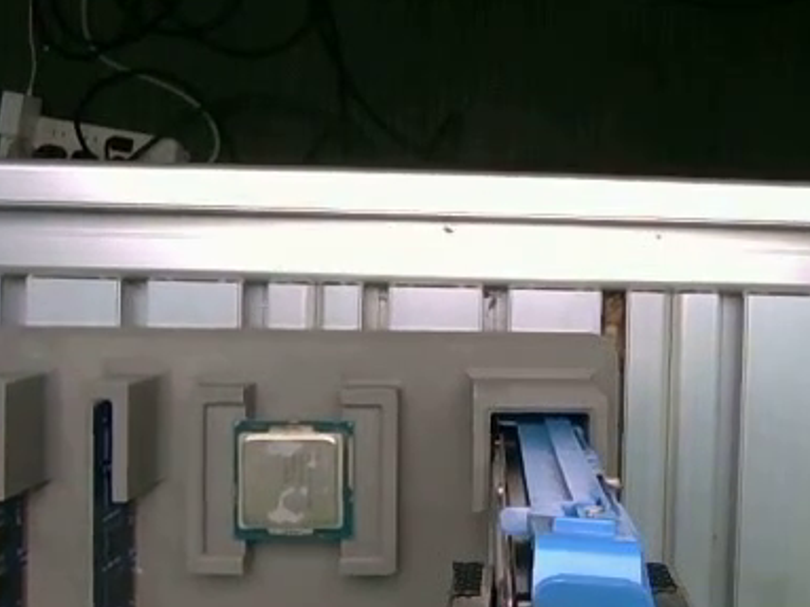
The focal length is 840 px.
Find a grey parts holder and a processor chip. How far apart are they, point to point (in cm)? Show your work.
Grey parts holder: at (223, 603), depth ~ 26.4 cm
Processor chip: at (295, 495), depth ~ 25.5 cm
Difference in the image plane ~ 4.5 cm
Depth difference = 26.4 - 25.5 = 0.9 cm
Total distance = sqrt(difference in the image plane**2 + depth difference**2) = sqrt(4.5**2 + 0.9**2) = 4.6 cm
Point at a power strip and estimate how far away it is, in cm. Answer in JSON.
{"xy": [26, 136], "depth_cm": 108.1}
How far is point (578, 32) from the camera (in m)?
1.12
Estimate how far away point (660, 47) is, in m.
1.13
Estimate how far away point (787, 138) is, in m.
1.14
